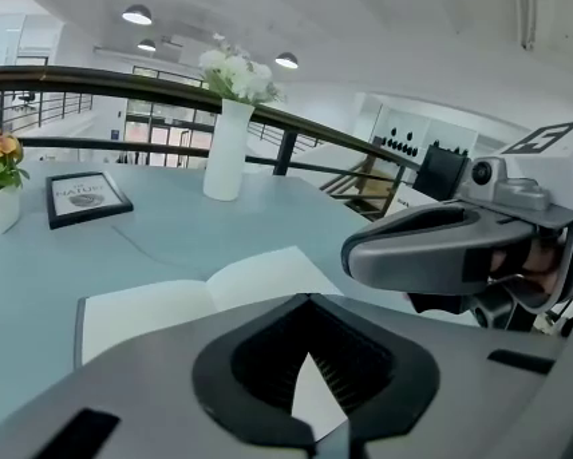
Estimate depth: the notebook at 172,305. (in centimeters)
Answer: around 22.5 centimeters
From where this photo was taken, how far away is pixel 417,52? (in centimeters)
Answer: around 224.2 centimeters
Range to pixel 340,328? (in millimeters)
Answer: around 83 millimeters
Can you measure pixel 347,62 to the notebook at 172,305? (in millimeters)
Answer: around 4866 millimeters
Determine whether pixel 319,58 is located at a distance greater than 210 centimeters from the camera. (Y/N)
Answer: Y
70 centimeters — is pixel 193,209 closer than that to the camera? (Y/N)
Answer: Y
